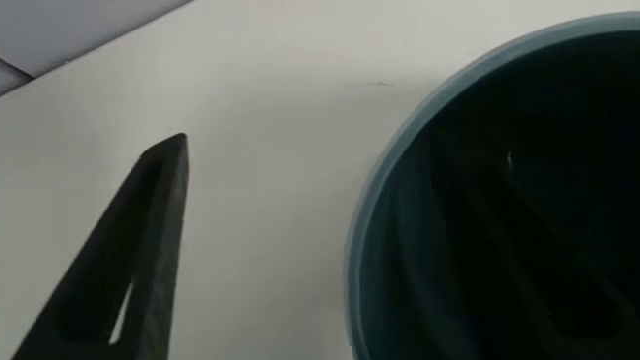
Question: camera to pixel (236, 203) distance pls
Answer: 8.2 inches

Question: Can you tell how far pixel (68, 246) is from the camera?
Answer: 8.3 inches

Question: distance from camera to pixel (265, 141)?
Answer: 8.3 inches

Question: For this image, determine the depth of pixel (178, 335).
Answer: 8.0 inches

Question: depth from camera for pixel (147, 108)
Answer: 8.5 inches

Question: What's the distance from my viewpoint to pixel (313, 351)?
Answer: 7.8 inches

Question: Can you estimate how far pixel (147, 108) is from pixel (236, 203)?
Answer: 1.8 inches

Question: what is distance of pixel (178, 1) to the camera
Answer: 8.7 inches

